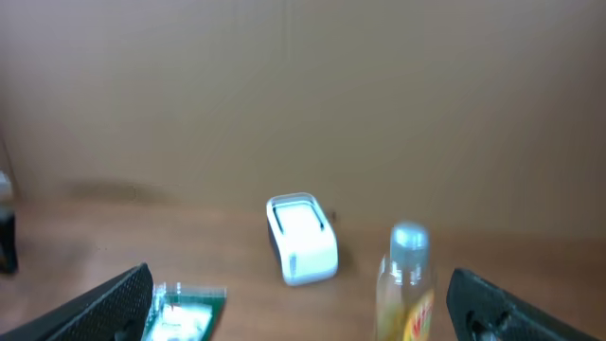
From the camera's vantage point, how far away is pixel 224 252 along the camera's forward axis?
1.765ft

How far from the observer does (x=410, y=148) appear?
576mm

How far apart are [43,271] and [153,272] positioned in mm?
186

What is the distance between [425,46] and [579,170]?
0.338 metres

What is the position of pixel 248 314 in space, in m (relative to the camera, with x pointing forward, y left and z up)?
(0.395, 0.066, -0.186)

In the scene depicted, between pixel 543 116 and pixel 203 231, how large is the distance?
64.7cm

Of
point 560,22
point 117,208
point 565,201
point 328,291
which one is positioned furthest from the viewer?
point 117,208

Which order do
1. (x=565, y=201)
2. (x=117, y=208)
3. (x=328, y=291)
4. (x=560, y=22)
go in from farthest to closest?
(x=117, y=208), (x=565, y=201), (x=560, y=22), (x=328, y=291)

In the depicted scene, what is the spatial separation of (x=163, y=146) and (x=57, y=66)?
31.2 cm

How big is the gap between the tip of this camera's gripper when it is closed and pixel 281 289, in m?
0.371

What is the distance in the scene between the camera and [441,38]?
508 mm

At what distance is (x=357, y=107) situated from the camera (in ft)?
1.889

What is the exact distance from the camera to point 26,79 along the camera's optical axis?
0.742 m

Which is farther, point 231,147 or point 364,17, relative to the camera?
point 231,147

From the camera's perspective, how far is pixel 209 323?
376 mm

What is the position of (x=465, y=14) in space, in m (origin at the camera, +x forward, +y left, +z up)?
(0.490, -0.266, 0.250)

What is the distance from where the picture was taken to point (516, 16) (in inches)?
18.69

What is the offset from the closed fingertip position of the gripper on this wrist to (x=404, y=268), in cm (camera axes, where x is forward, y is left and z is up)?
(15.5, -8.6, -4.6)

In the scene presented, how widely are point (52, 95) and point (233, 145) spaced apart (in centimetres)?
48.2

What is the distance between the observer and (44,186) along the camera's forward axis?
84.9 cm

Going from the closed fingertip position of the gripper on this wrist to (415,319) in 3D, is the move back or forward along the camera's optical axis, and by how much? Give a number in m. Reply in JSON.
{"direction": "forward", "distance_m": 0.158}

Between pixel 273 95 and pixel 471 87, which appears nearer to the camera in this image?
pixel 471 87

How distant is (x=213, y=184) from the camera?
0.709 metres

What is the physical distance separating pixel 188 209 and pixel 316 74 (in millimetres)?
428

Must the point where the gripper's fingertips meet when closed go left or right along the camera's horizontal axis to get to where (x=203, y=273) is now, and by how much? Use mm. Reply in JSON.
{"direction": "left", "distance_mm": 152}

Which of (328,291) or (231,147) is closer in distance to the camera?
(328,291)

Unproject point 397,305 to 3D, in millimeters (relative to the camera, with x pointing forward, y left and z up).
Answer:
(253, -81, -113)
